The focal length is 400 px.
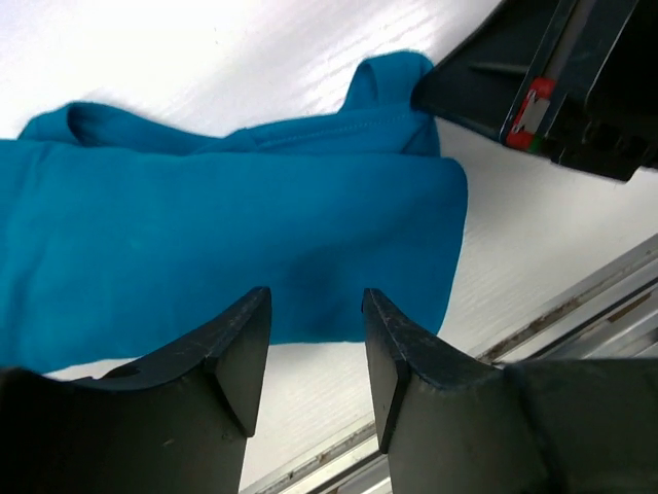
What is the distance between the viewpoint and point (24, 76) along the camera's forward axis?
18.9 cm

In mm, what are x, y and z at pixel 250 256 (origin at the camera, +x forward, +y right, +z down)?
(169, -34, 2)

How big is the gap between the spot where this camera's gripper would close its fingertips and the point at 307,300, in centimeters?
3.1

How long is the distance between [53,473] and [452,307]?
0.676 feet

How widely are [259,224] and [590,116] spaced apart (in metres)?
0.119

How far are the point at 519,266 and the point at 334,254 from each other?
0.112 m

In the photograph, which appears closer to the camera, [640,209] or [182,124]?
[182,124]

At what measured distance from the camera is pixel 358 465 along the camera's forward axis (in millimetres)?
235

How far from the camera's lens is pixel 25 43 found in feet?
0.612

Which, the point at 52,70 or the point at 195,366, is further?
the point at 52,70

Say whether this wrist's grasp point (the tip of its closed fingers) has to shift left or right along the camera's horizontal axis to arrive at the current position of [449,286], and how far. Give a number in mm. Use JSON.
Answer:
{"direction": "right", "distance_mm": 61}

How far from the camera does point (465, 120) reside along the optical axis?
0.162 m

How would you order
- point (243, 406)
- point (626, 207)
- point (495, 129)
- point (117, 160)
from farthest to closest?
point (626, 207) > point (117, 160) > point (495, 129) > point (243, 406)

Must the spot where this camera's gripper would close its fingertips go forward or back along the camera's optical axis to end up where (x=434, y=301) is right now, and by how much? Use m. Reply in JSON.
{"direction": "forward", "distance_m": 0.038}

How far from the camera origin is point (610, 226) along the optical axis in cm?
21.9

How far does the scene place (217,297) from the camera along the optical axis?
0.176 metres

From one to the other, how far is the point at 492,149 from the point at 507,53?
0.209 feet

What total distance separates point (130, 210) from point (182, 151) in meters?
0.048

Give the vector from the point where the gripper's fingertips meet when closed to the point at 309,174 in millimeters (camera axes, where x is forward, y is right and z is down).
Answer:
(20, -3, -49)

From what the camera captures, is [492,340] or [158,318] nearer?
[158,318]

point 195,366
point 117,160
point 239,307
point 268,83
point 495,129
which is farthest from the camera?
point 268,83

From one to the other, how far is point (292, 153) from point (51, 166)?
102 mm

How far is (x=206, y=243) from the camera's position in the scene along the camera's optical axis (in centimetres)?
16.6

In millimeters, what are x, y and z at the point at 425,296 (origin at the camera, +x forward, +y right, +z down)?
(187, 43, 20)

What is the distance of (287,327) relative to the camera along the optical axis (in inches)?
7.25

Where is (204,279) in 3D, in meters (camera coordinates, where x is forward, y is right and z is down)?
(0.172, -0.055, 0.011)

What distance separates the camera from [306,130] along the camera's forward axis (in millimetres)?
192
